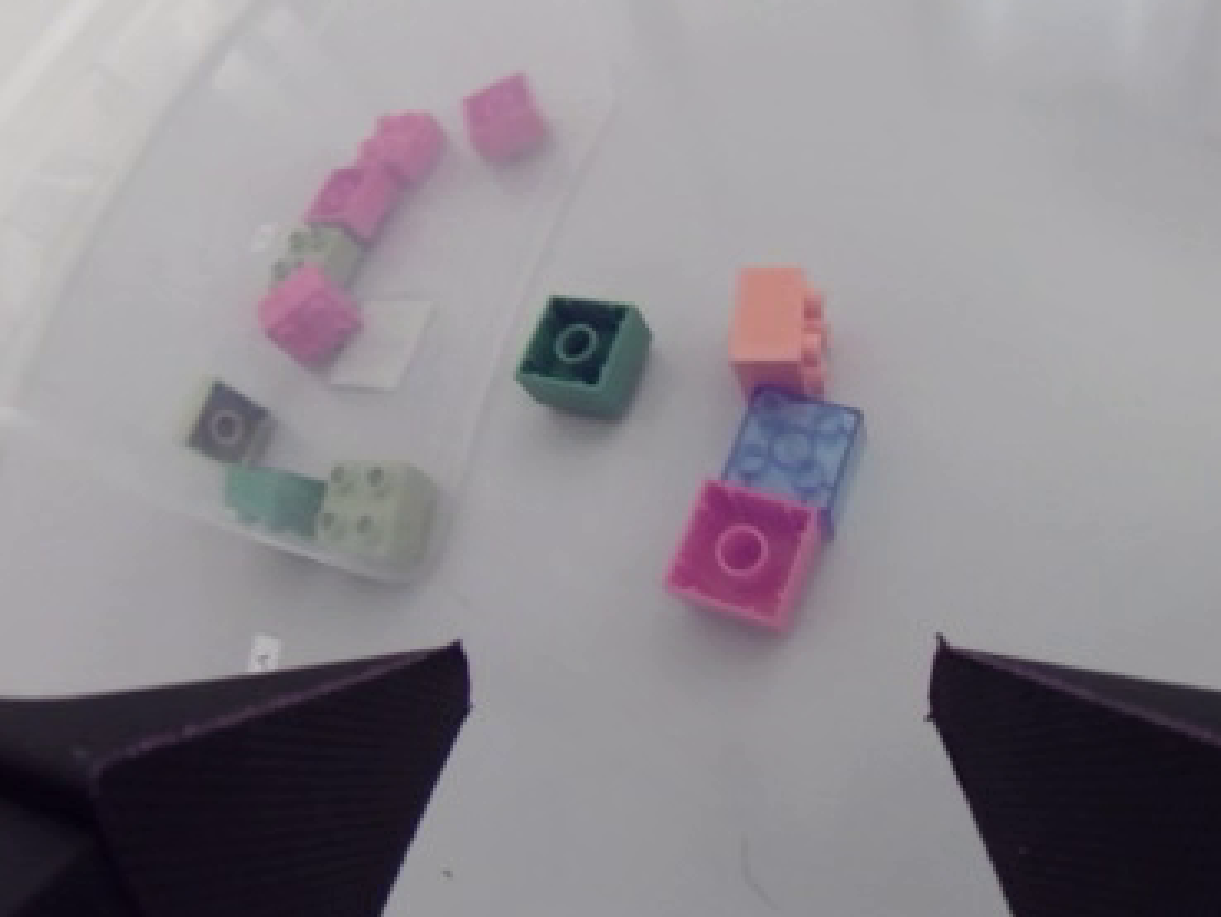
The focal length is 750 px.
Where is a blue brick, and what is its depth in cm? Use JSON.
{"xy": [799, 441], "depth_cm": 19.9}
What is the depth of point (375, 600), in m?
0.23
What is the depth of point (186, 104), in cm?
48.4
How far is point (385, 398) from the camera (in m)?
0.27
